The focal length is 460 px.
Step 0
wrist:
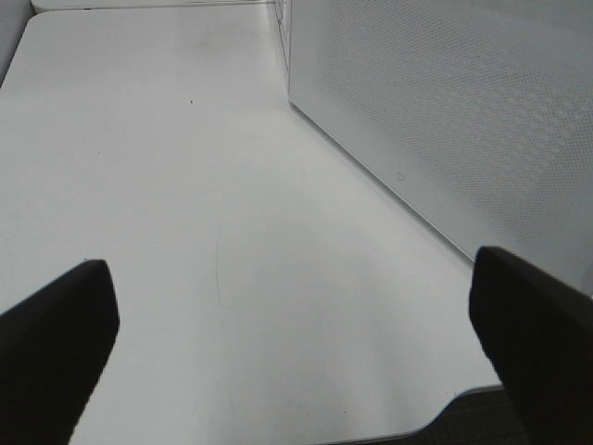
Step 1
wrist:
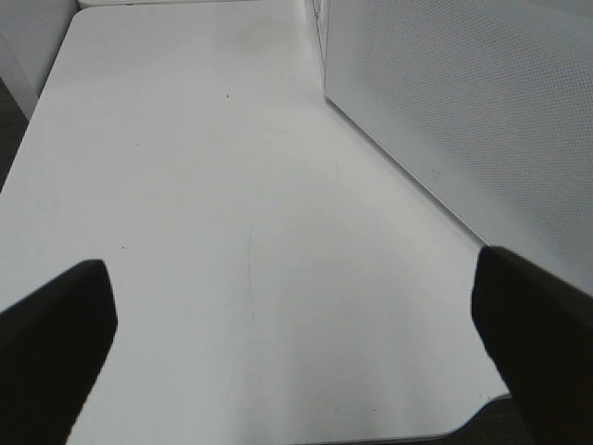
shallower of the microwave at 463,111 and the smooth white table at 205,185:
microwave
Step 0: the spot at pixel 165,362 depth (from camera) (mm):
347
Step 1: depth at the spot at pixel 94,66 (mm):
593
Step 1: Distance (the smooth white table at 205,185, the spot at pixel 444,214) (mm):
237
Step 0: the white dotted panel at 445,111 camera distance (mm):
352
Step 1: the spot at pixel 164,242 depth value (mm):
423
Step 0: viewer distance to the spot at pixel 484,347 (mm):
119
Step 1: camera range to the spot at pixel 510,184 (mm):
349
